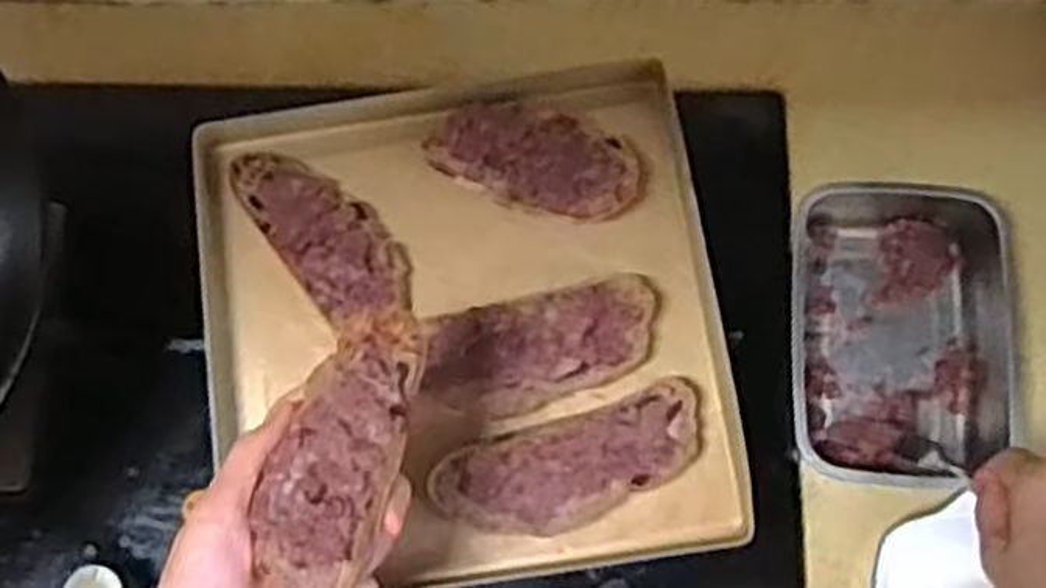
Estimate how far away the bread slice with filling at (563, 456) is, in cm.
58.6
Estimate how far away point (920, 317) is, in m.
0.647
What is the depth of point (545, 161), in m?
0.617
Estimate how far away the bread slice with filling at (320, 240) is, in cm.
63.2
